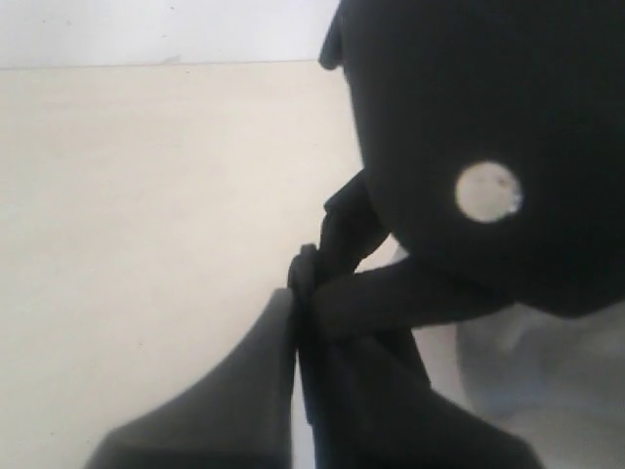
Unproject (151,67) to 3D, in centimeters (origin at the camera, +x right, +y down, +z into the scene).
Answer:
(-17.8, -16.3, 54.4)

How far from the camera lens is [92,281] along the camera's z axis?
342mm

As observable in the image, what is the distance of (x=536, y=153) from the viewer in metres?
0.06

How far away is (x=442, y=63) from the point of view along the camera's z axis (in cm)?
6.7

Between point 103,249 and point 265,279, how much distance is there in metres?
0.13

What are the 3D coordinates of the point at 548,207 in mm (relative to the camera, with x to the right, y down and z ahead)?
(32, -1, 65)

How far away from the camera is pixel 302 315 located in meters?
0.11

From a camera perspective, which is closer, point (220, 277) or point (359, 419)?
point (359, 419)

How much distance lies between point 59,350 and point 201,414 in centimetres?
28.6

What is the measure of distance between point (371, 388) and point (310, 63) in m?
0.66

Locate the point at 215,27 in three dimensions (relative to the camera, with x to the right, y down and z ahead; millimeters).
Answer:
(-110, -214, 561)

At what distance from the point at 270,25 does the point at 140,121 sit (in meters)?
0.23

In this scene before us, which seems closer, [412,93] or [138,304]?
[412,93]

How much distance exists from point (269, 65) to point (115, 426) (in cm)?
48.6

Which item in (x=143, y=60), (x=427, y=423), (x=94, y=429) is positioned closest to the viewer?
(x=427, y=423)

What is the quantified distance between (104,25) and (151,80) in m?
0.07

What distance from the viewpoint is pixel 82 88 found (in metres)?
0.48

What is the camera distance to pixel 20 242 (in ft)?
1.12

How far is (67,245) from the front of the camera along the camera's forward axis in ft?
1.16

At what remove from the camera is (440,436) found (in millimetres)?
57

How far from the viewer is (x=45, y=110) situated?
1.440 ft

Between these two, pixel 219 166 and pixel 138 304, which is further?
pixel 219 166

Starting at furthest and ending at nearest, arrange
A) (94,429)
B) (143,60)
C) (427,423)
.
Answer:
(143,60) → (94,429) → (427,423)
